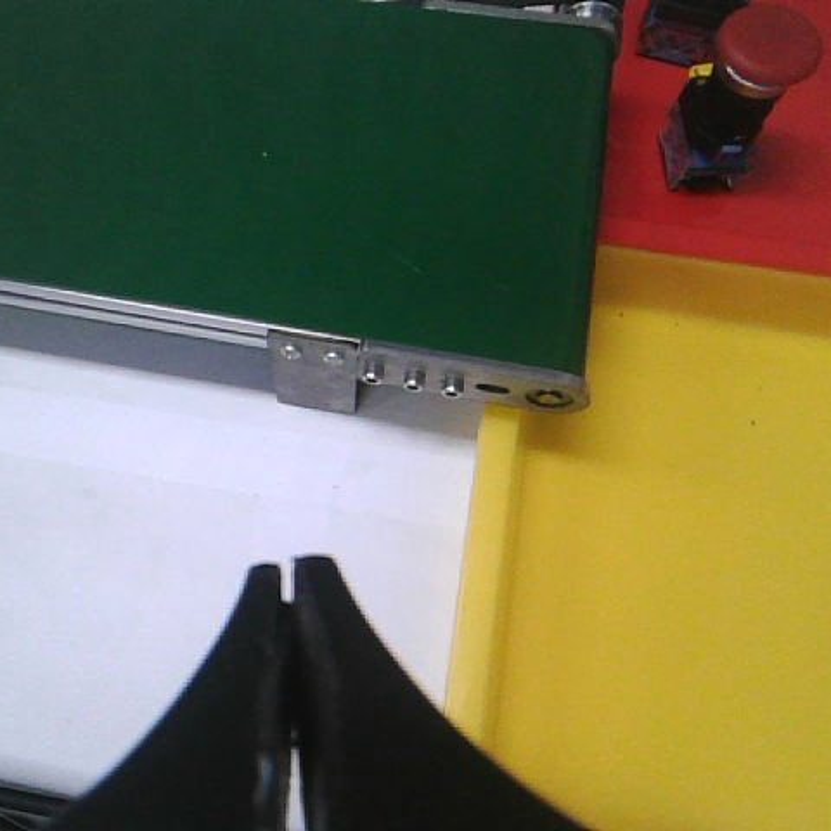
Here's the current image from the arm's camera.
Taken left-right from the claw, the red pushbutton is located 176 mm right.
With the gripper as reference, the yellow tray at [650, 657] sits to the right.
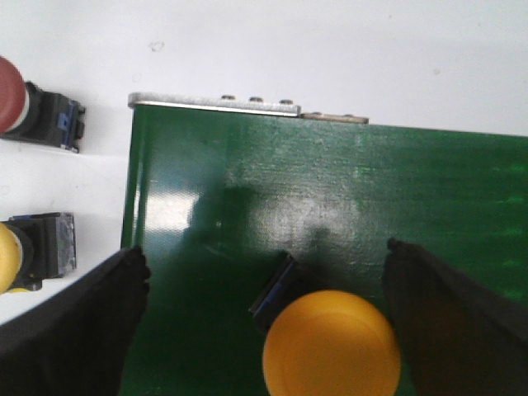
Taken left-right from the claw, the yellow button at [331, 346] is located 18 mm right.
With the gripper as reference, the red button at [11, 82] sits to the left.
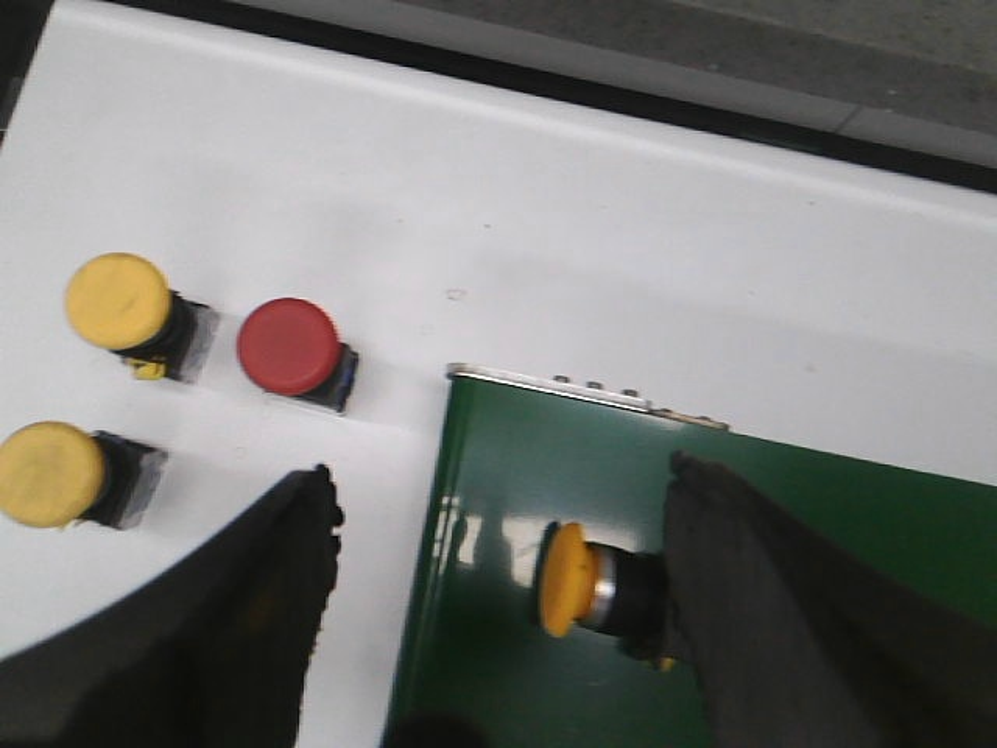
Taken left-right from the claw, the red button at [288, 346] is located 78 mm left.
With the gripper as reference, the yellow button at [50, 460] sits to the left.
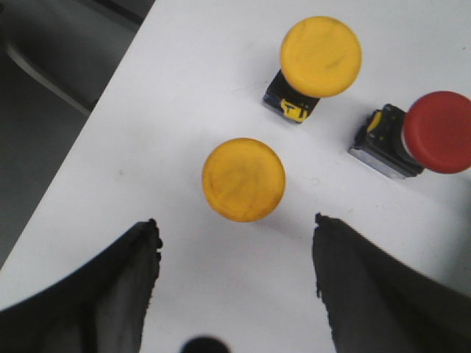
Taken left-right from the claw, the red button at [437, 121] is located 94 mm right.
